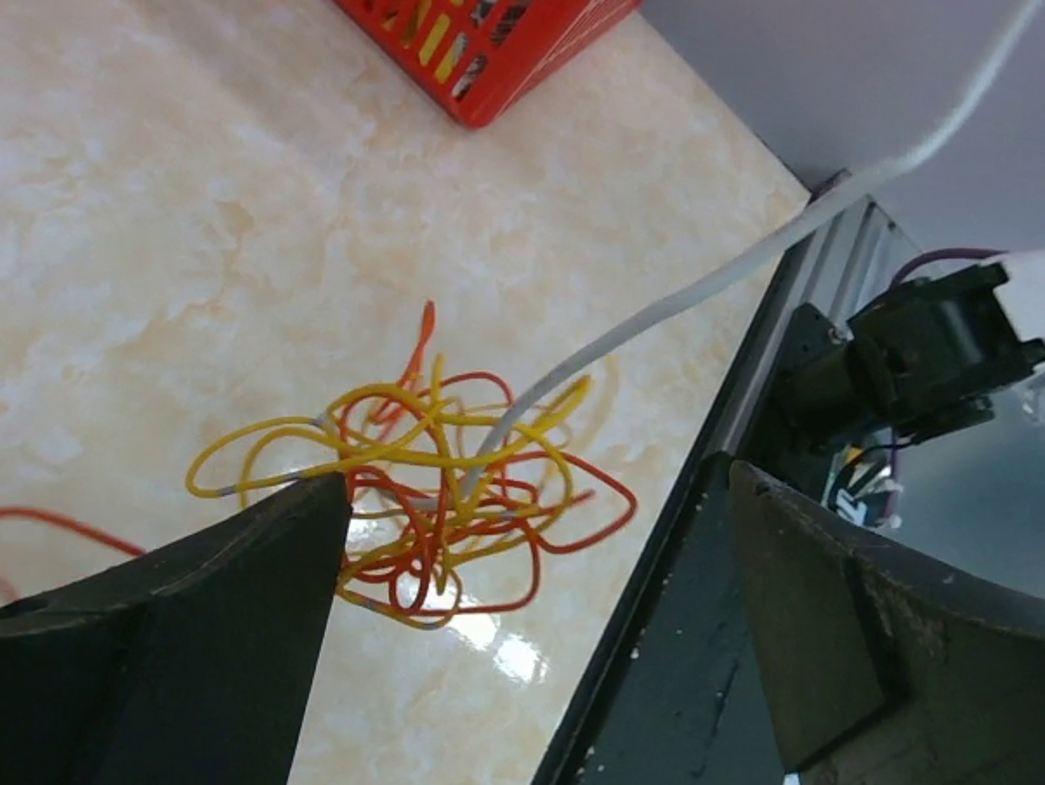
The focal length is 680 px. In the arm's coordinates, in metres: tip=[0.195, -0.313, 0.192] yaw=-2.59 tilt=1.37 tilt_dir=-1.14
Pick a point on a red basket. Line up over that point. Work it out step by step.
Red basket: at (476, 40)
Going straight down, the gripper lands at: (336, 606)
Error right in the picture: about 0.020 m
Error up in the picture: about 0.293 m
Picture right, in the arm's axes = (cos(yaw), sin(yaw)) = (cos(-2.59), sin(-2.59)) = (-0.852, -0.524)
Picture up, in the arm's axes = (-sin(yaw), cos(yaw)) = (0.524, -0.852)
Move = error right * picture right + error up * picture up = 0.020 * (-0.852, -0.524) + 0.293 * (0.524, -0.852) = (0.136, -0.260) m
New position = tip + move = (0.195, -0.313) + (0.136, -0.260) = (0.331, -0.573) m
Length of the move = sqrt(0.136^2 + (-0.260)^2) = 0.293 m
Lined up before the move (within 0.02 m)? 0.293 >= 0.02, so no
